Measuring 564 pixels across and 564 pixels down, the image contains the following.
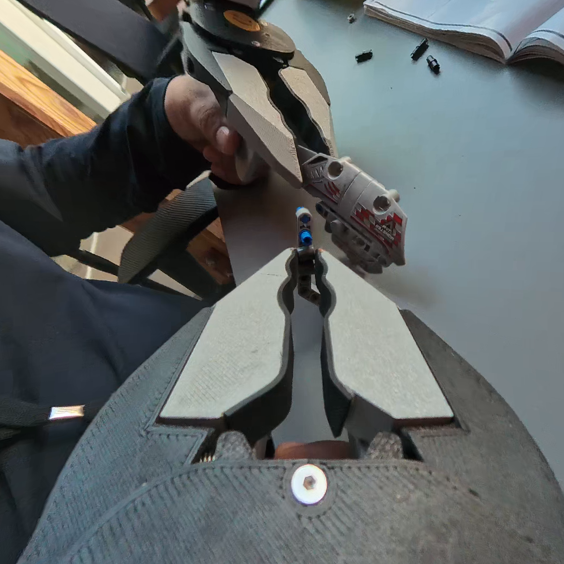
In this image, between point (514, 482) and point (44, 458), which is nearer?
point (514, 482)

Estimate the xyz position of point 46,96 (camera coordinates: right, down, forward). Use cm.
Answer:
(-59.8, -47.6, 81.7)

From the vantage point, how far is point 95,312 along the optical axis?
24.8 cm

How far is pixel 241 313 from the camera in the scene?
0.313 feet

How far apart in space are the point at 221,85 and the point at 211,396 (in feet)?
0.556

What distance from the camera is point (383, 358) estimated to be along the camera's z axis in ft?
0.250

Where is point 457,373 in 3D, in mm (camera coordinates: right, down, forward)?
(44, 23, 71)

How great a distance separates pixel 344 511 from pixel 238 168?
211 mm

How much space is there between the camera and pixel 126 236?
2348 millimetres

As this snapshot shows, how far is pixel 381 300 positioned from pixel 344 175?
8.1cm

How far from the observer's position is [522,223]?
0.138m

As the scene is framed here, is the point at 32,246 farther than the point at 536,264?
Yes

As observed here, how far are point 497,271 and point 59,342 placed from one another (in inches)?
10.67

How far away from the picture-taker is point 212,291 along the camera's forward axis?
53.4cm

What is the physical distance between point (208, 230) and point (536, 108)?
106.6 centimetres

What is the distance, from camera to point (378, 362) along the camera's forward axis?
2.95 inches

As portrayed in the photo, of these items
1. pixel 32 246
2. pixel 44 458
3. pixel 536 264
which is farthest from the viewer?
pixel 32 246

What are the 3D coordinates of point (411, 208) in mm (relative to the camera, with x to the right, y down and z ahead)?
(82, -46, 179)

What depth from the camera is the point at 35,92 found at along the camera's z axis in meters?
0.795

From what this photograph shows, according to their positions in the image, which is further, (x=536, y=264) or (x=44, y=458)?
(x=44, y=458)

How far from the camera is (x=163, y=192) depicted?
336 mm

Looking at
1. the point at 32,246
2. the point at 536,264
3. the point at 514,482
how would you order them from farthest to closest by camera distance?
the point at 32,246
the point at 536,264
the point at 514,482

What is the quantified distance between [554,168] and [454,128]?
0.067 meters
